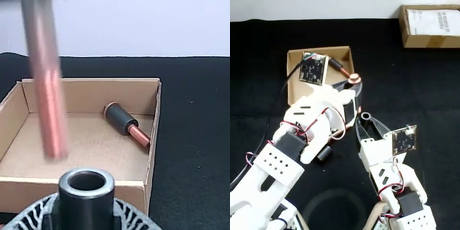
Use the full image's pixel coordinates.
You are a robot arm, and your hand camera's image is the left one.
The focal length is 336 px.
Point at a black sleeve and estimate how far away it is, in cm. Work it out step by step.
Location: (85, 229)
Endpoints: (60, 222), (113, 222)
Apparent size = 113 - 60 = 53 px
Physical size: about 1.9 cm
Distance from the camera = focal length * physical size / apparent size = 336 * 1.9 / 53 = 12.0 cm
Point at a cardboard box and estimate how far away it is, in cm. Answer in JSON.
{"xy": [49, 183], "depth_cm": 24.8}
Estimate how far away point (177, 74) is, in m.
0.448
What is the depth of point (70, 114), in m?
0.391
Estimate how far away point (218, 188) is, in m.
0.285
